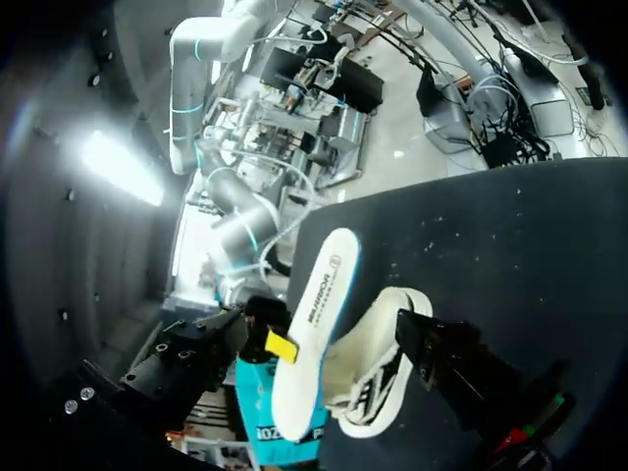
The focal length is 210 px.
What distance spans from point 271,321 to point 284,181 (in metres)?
1.199

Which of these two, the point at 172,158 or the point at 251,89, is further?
the point at 251,89

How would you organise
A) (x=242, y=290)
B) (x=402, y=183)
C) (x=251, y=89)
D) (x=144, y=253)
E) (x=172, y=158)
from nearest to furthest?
(x=242, y=290) → (x=172, y=158) → (x=402, y=183) → (x=144, y=253) → (x=251, y=89)

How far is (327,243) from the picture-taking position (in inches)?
8.26

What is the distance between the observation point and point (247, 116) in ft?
4.895

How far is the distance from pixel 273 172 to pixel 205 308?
331.3cm

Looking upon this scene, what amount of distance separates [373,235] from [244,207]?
10.57 inches

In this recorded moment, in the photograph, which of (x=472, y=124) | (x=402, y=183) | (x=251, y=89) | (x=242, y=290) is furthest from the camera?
(x=251, y=89)

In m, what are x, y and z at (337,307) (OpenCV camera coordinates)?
(0.014, 0.055, 0.167)

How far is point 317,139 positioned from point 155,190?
109.58 inches

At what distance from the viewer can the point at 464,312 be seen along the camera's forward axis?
19.1cm

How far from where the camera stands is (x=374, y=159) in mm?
1681

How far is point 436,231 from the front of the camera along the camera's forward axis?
258 millimetres

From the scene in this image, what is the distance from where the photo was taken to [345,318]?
0.399 metres

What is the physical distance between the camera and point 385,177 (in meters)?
1.508

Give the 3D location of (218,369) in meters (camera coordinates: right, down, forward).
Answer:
(-0.044, 0.055, 0.069)

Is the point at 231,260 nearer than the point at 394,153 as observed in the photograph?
Yes

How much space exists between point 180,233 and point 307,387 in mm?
5449

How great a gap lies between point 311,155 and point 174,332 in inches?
97.14

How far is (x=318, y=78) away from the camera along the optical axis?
5.445ft

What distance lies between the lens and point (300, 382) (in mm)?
168

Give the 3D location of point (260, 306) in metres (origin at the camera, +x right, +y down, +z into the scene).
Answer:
(-0.084, 0.092, 0.274)

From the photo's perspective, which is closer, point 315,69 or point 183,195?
point 315,69
